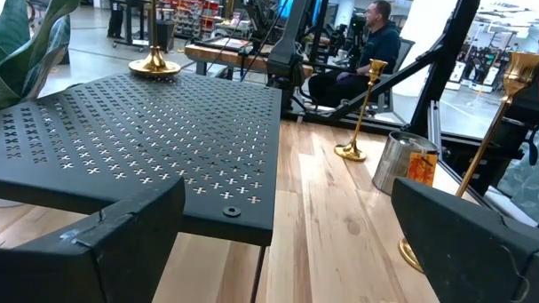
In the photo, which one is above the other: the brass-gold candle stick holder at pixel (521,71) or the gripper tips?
the brass-gold candle stick holder at pixel (521,71)
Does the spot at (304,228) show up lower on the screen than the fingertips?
yes
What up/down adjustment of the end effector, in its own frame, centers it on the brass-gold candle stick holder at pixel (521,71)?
up by 2.6 centimeters
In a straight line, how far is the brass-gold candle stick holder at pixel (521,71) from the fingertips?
34.5 centimeters
